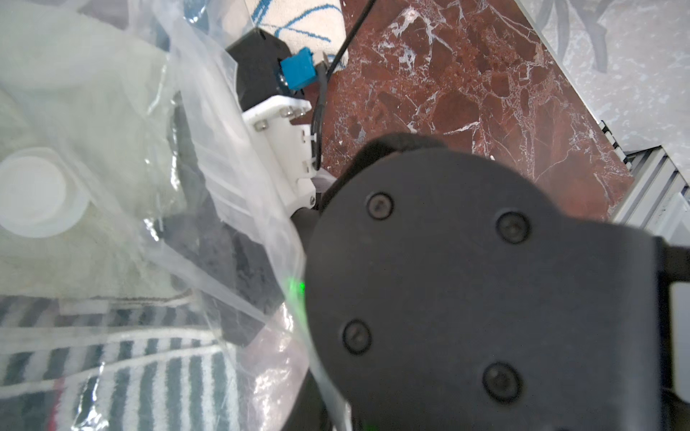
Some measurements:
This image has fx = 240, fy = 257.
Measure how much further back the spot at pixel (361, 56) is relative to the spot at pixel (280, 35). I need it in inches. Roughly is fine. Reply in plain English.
Around 2 in deeper.
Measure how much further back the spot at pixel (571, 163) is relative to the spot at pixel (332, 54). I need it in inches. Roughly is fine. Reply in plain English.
Around 4 in deeper.
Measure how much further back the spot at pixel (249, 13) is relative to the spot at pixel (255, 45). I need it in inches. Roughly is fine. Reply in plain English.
Around 4 in deeper.
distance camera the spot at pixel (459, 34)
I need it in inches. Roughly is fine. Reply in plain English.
Close to 13 in.
